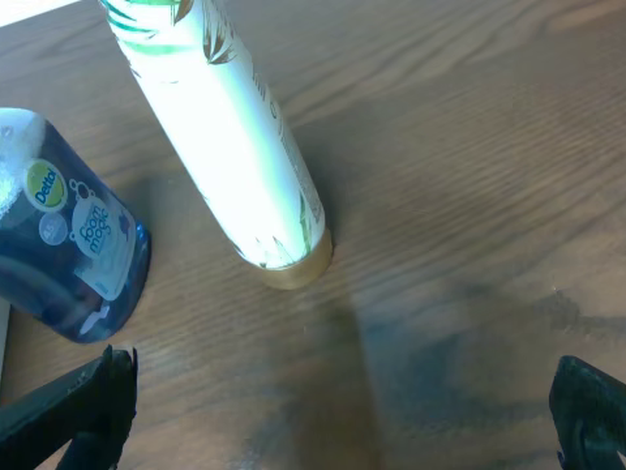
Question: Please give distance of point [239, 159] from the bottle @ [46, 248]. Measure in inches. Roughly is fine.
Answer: 4 inches

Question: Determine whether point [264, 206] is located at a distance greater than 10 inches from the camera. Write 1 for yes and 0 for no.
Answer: 0

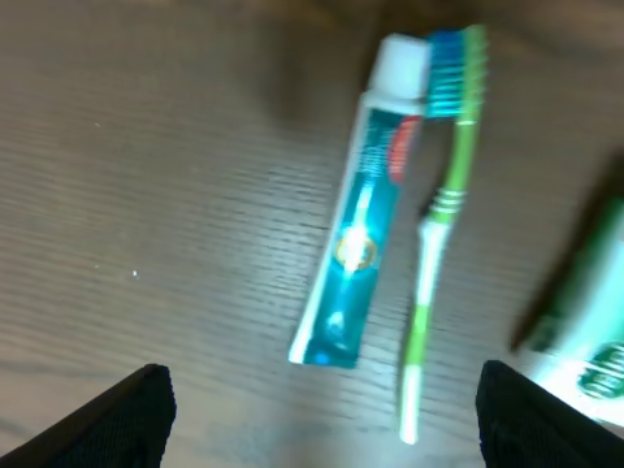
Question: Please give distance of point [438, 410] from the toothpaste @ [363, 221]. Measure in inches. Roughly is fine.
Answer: 5 inches

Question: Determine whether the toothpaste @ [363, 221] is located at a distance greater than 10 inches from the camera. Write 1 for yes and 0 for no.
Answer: 0

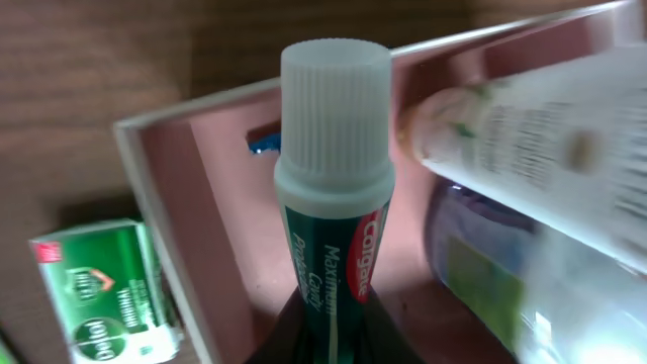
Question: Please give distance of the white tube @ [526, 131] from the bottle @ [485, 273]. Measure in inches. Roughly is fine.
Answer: 3 inches

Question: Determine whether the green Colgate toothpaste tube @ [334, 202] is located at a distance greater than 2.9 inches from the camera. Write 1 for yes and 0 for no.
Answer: 0

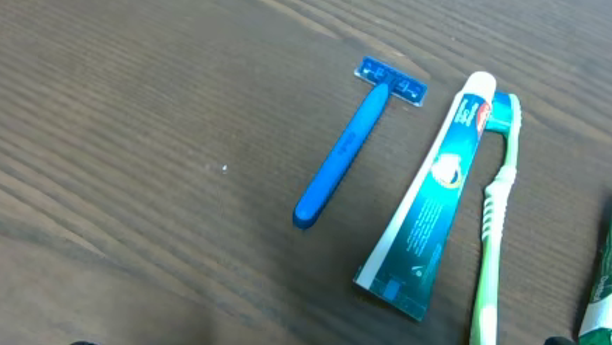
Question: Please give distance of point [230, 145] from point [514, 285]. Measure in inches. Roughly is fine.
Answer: 6 inches

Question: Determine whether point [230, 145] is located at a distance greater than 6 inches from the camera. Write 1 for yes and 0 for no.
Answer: 1

